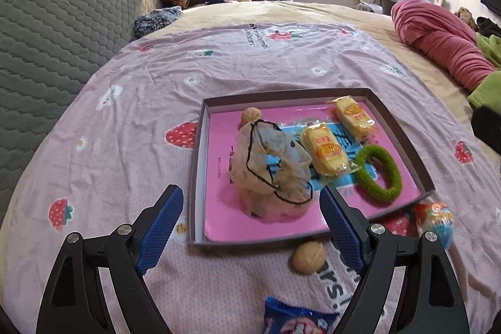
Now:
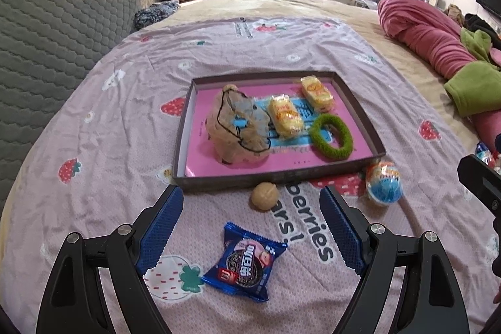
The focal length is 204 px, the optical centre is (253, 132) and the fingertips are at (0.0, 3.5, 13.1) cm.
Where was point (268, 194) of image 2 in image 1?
[316, 258]
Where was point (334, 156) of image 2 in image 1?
[385, 200]
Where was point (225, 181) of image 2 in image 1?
[259, 243]
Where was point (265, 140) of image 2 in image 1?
[305, 185]
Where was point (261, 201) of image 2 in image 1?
[306, 266]
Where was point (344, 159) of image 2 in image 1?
[394, 202]
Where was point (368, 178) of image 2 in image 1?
[420, 223]
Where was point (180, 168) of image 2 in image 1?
[199, 225]
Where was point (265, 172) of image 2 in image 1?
[309, 229]
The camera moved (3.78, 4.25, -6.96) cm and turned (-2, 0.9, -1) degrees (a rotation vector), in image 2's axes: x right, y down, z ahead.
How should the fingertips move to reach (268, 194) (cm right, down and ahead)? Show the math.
In image 1: (316, 258)
Lens distortion: too large to triangulate
Depth ≈ 23.7 cm
Right of the camera ≈ 1.8 cm
Down from the camera ≈ 7.4 cm
Offset = (right, down, depth) - fingertips = (1.8, 7.4, 23.7) - (0.0, 3.5, 13.1) = (1.8, 3.9, 10.6) cm
If I closed now, would that point be between the fingertips? no
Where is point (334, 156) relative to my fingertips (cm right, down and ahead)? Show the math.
In image 1: (385, 200)
Lens distortion: too large to triangulate
Depth ≈ 27.4 cm
Right of the camera ≈ 11.7 cm
Down from the camera ≈ 3.5 cm
Offset = (right, down, depth) - fingertips = (11.7, 3.5, 27.4) - (0.0, 3.5, 13.1) = (11.7, 0.0, 14.3) cm
If I closed now, would that point be between the fingertips? no
